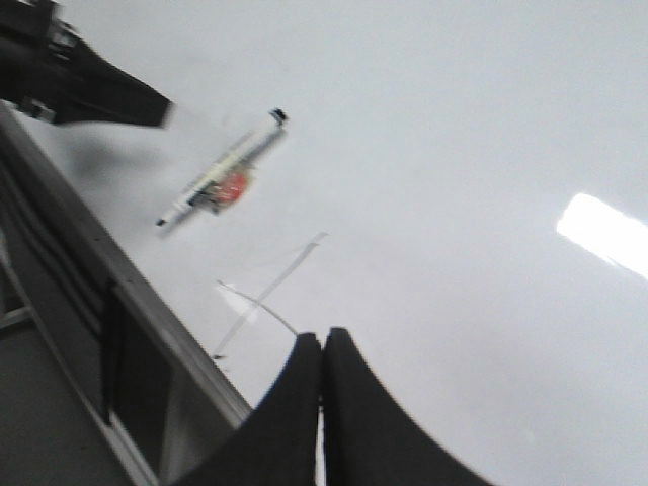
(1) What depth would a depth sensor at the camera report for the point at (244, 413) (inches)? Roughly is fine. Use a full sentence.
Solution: The distance from the camera to the point at (244, 413) comes out to 14 inches.
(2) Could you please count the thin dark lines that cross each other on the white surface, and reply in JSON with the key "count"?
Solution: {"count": 2}
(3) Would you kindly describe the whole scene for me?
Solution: The view looks down at a pale, glossy surface with a dark metal-edged structure along the left side. A slim white object with dark ends lies beside a small reddish item, and two thin crossed lines are nearby. Black gripper parts reach in from the upper left and the bottom, and a bright patch of light shows on the right.
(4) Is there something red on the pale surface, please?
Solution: Yes, there is a small reddish item on it.
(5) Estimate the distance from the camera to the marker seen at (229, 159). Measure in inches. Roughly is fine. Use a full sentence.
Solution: The photo places the marker seen at (229, 159) at a depth of 16 inches.
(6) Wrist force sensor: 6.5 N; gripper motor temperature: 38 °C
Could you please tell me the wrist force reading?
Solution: It is 6.5 N.
